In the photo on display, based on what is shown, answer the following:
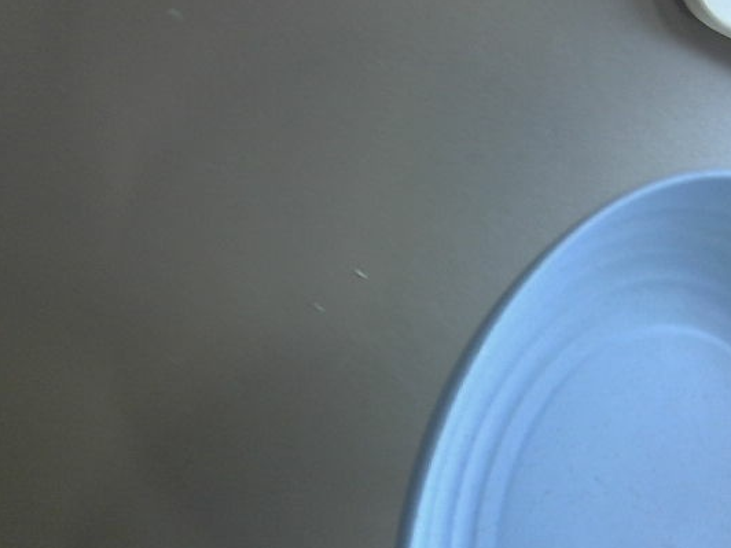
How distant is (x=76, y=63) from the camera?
199mm

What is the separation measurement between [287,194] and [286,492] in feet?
0.354

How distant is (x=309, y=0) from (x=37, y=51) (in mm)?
93

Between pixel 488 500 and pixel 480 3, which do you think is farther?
pixel 480 3

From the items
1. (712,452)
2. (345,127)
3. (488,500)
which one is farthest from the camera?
(345,127)

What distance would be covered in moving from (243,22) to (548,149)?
13.5 cm

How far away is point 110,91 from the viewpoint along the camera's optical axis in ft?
0.668

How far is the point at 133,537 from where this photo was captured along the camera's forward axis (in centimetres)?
20.9

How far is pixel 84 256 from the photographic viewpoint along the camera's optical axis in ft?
0.661

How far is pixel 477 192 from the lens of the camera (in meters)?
0.260

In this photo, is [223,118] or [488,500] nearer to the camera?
[488,500]

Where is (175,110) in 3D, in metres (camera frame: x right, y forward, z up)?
(-0.064, 0.212, 0.055)

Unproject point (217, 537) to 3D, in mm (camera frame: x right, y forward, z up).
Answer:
(-52, 222, -92)

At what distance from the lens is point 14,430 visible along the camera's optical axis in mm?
195

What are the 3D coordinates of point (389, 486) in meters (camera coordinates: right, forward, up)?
(0.009, 0.247, -0.082)

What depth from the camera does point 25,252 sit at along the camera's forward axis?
0.639ft

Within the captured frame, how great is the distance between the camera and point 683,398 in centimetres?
20.2

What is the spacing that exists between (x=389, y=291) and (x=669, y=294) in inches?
3.79

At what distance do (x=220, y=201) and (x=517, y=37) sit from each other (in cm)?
14.2

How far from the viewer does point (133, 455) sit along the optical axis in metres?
0.210

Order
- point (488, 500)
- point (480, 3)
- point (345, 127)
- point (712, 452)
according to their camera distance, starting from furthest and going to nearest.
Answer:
point (480, 3) > point (345, 127) > point (712, 452) > point (488, 500)

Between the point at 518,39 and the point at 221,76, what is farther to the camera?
the point at 518,39

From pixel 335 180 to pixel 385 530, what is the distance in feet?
0.444
